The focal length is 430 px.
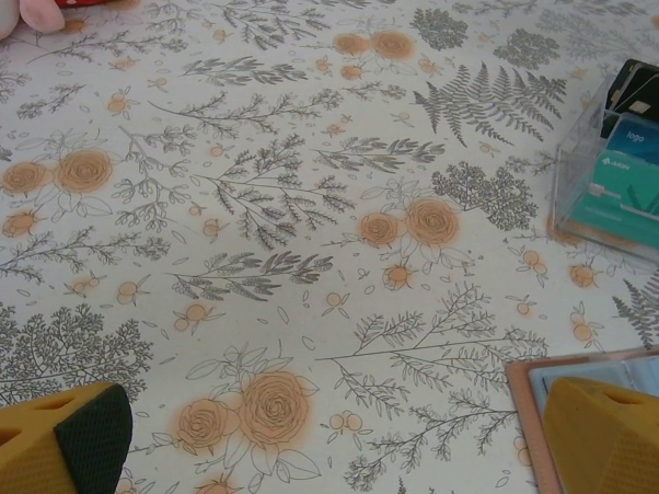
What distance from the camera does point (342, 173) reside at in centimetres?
33.7

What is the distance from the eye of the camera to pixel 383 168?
34.3 cm

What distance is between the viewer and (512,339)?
290 millimetres

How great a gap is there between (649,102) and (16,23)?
0.50m

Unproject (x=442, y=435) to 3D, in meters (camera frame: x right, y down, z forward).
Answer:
(0.068, 0.113, 0.259)

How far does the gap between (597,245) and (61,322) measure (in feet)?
1.25

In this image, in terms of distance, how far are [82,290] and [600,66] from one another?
0.50 meters

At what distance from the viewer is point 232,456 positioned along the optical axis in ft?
0.80

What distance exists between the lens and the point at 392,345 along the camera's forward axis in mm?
280

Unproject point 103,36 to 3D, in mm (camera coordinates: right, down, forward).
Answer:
(-202, -188, 378)

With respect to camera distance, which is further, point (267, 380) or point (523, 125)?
point (523, 125)

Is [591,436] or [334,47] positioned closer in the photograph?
[591,436]

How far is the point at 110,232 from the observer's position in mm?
295

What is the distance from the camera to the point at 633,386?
0.28 m

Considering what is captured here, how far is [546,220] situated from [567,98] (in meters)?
0.15

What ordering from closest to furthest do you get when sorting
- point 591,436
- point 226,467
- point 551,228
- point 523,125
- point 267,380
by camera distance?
point 591,436, point 226,467, point 267,380, point 551,228, point 523,125

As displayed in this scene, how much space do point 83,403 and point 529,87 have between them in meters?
0.44

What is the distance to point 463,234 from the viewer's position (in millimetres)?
323

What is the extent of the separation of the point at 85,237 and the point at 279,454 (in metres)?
0.19

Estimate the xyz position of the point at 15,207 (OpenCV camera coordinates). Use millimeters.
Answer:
(-219, -28, 297)

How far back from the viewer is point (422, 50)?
1.346 ft

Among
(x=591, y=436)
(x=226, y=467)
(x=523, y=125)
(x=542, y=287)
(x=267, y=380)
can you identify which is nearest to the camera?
(x=591, y=436)
